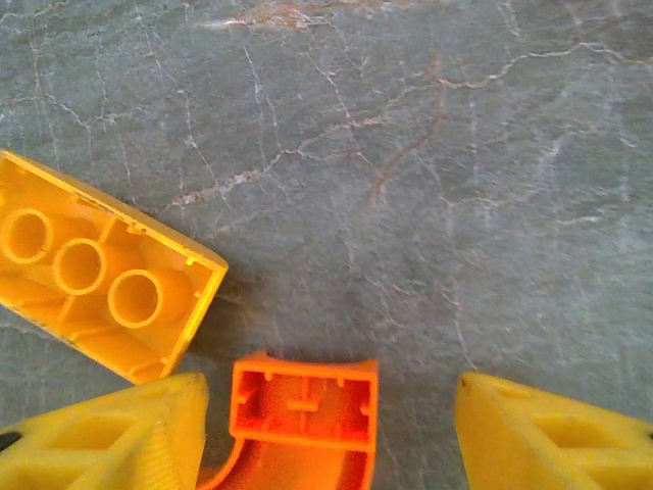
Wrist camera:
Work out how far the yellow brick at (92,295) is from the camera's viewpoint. 0.095m
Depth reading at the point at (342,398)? 0.088m
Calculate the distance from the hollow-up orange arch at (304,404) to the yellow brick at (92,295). 0.057m
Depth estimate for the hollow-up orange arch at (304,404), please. 0.086m
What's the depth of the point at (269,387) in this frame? 0.091m
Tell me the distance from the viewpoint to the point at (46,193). 0.100m
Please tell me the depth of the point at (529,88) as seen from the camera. 0.104m
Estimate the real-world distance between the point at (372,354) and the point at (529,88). 0.081m
